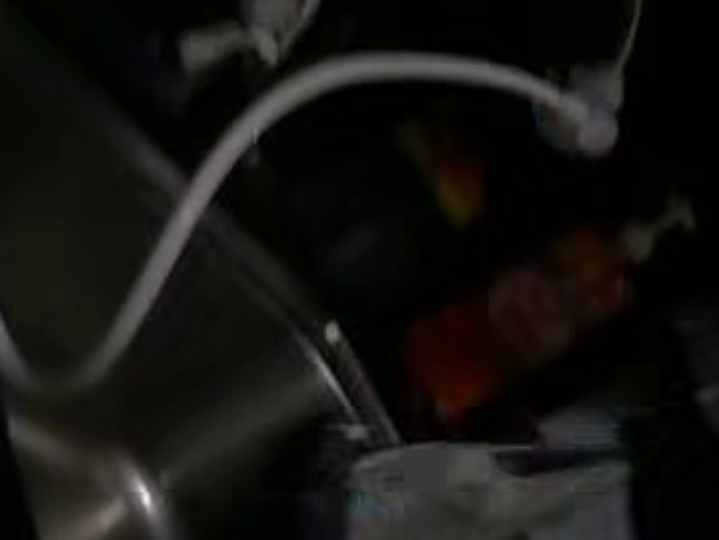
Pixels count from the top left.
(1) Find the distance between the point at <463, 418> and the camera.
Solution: 85.6 cm
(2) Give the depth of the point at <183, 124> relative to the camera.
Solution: 63.0 cm
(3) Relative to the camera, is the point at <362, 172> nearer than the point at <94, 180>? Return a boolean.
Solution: false
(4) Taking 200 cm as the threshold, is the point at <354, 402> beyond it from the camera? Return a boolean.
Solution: false
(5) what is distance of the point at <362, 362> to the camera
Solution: 80.4 cm
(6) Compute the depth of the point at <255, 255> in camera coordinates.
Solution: 70.0 cm
